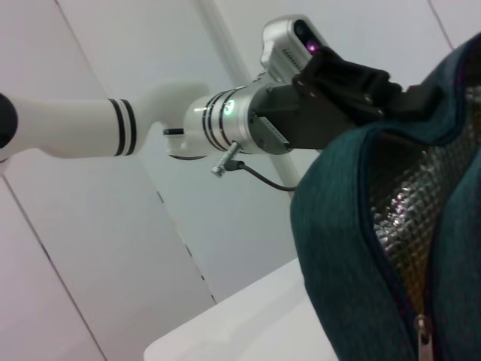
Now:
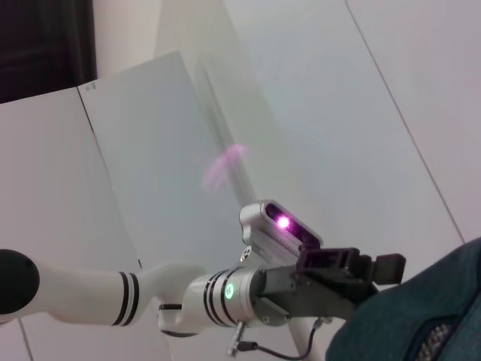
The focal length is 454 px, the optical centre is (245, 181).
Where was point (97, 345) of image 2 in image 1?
[101, 221]
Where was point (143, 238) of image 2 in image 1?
hidden
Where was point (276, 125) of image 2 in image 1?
out of view
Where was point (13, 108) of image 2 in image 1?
out of view
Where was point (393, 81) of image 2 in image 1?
out of view
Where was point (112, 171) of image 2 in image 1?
[85, 45]
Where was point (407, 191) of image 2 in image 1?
[403, 21]
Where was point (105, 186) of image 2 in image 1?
[80, 62]
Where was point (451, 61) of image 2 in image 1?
out of view
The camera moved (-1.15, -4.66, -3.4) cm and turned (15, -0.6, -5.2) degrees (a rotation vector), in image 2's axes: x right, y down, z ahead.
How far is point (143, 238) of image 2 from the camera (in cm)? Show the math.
In image 1: hidden, so can't triangulate
Depth by eye ≈ 137.2 cm
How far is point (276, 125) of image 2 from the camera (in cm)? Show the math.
In image 1: out of view, so can't triangulate
Depth by eye ≈ 107.9 cm
